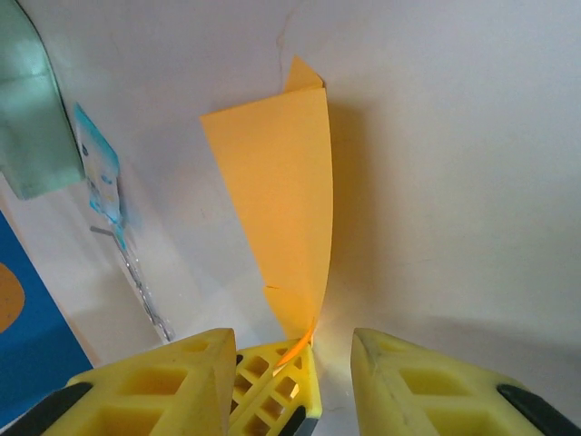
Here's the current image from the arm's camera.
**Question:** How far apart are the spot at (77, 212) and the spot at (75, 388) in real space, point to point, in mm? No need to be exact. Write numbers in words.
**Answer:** Seven hundred seventy-two millimetres

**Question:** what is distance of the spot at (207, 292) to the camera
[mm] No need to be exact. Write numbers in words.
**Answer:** Three hundred twenty-one millimetres

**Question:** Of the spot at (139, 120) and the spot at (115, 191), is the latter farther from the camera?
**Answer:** Yes

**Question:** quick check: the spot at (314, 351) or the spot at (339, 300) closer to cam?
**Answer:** The spot at (339, 300)

